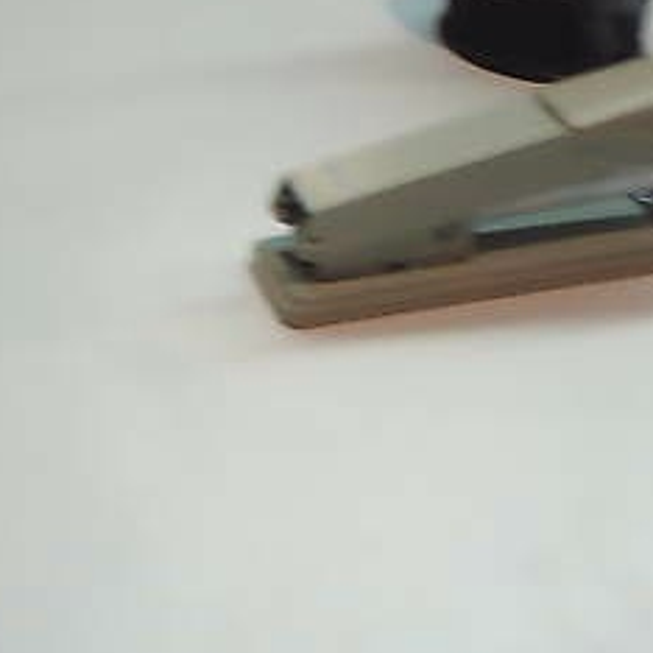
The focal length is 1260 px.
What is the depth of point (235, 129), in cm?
43.6
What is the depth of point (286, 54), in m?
0.48
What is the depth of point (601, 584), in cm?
28.3
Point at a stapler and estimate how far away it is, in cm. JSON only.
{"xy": [567, 185], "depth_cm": 35.8}
